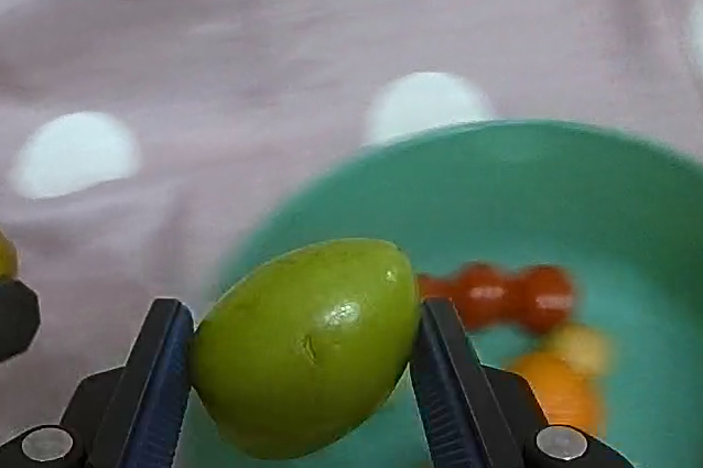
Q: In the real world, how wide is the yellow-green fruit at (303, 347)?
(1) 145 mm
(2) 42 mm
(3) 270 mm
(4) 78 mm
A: (2)
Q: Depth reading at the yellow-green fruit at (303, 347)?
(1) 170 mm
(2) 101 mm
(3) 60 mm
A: (2)
